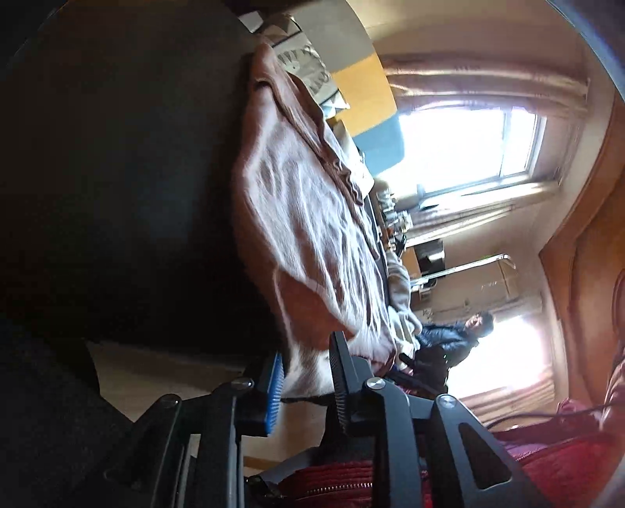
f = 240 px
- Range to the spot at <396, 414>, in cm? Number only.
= 6.0
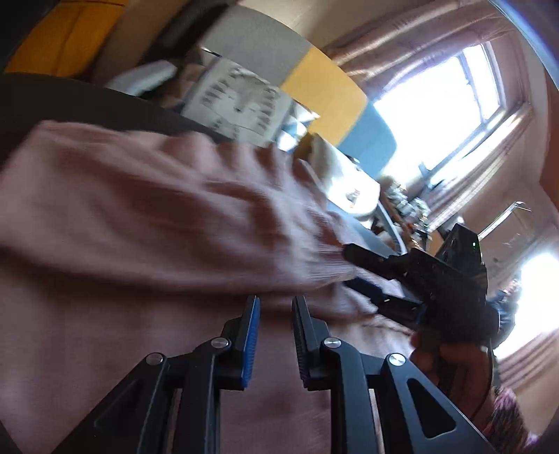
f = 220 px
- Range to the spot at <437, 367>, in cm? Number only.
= 11.9
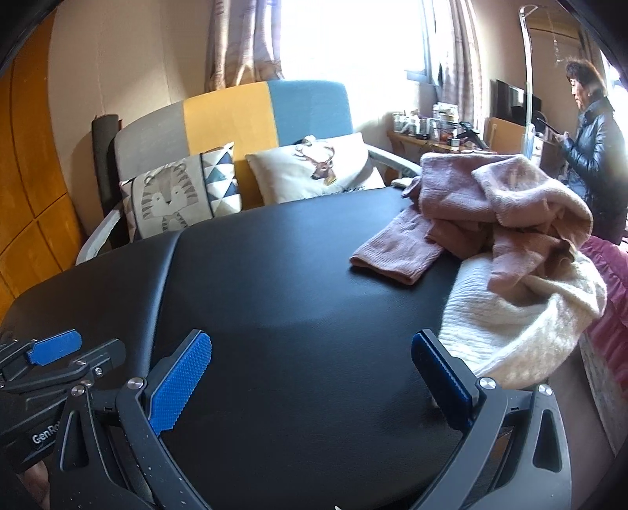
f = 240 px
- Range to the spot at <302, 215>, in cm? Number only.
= 50.7
